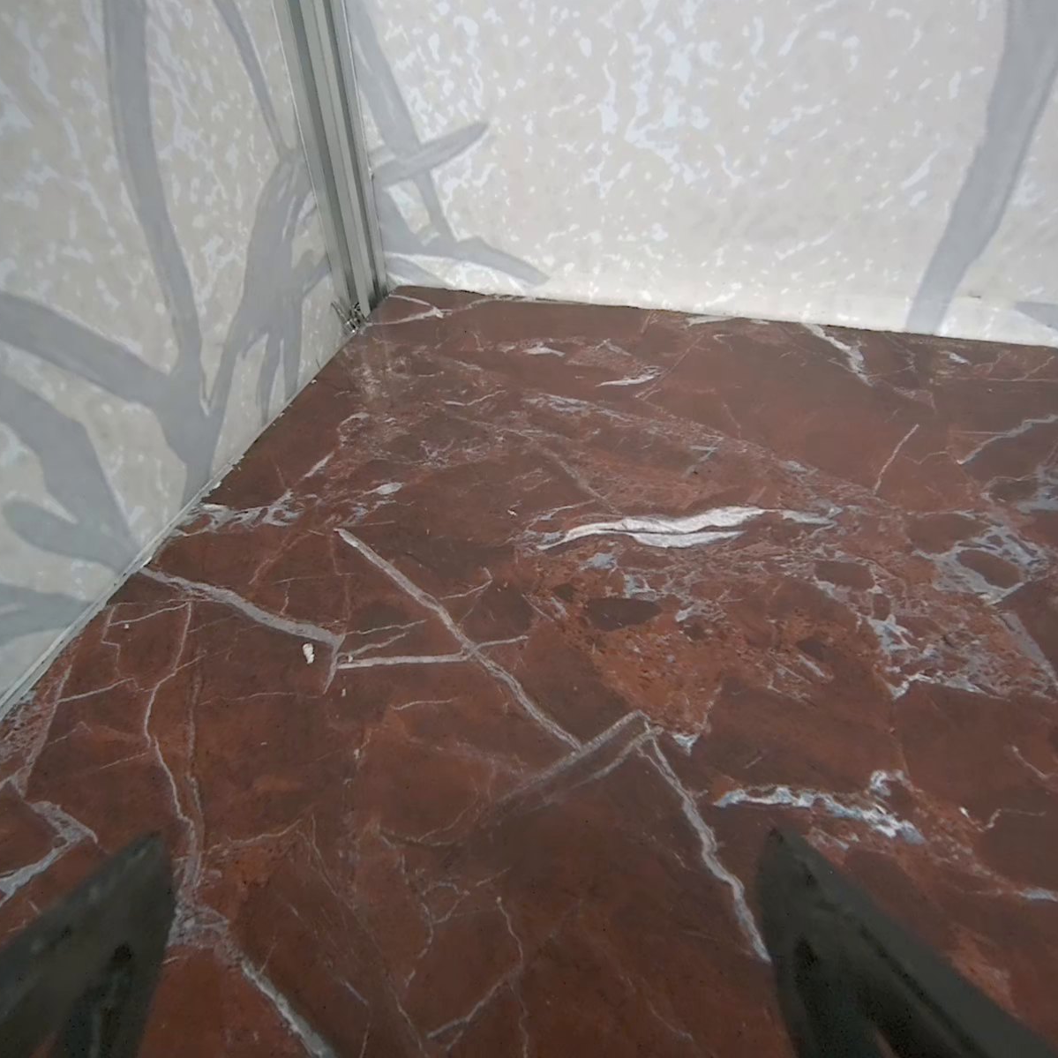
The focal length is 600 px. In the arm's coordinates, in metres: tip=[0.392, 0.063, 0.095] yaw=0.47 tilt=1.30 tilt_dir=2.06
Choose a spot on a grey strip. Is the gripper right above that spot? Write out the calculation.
Grey strip: pixel (999, 159)
Going straight down, the gripper lands at: (488, 1004)
Offset right in the picture ≈ 0.293 m
Offset up in the picture ≈ 0.320 m
Picture right, in the arm's axes = (cos(yaw), sin(yaw)) = (cos(0.47), sin(0.47)) = (0.892, 0.453)
Picture up, in the arm's axes = (-sin(yaw), cos(yaw)) = (-0.453, 0.892)
Move = offset right · picture right + offset up · picture up = 0.293 · (0.892, 0.453) + 0.320 · (-0.453, 0.892) = (0.116, 0.418) m
New position = tip + move = (0.392, 0.063) + (0.116, 0.418) = (0.508, 0.481) m
Distance to move = √(0.116² + 0.418²) = 0.434 m
Lined up (within 0.02 m)? 0.434 ≥ 0.02, so no
